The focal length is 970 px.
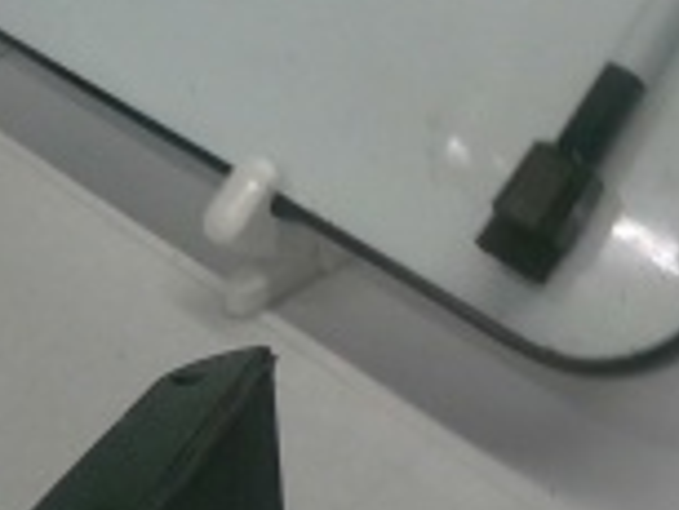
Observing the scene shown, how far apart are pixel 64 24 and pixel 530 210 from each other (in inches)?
6.53

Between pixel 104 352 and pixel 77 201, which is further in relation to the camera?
pixel 77 201

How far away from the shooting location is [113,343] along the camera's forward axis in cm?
24.8

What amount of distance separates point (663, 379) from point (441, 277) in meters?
0.063

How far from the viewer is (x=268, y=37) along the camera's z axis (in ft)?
0.832

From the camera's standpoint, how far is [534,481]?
203 millimetres

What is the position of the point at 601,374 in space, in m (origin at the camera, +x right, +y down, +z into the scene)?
(0.052, 0.024, 0.186)

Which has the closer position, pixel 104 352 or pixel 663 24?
pixel 663 24

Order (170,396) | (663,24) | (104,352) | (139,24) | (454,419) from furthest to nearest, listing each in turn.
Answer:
(139,24), (104,352), (454,419), (663,24), (170,396)

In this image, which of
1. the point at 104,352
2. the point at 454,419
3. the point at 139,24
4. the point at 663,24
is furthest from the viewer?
the point at 139,24

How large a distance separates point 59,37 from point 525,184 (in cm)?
16.1

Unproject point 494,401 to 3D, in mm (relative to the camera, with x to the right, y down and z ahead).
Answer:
(37, 34, 222)

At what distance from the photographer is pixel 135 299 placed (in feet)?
0.855

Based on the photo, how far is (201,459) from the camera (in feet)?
0.267

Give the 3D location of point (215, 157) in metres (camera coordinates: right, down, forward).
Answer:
(-0.029, -0.024, 0.251)

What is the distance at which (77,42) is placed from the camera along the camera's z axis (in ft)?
0.953

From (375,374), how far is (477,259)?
4.4cm

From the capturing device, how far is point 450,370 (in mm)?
231

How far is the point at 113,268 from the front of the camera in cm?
27.1

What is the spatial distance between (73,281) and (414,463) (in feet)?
0.359

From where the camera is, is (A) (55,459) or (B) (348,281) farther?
(B) (348,281)

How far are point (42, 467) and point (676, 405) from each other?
144 millimetres

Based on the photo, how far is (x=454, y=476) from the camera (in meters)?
0.207
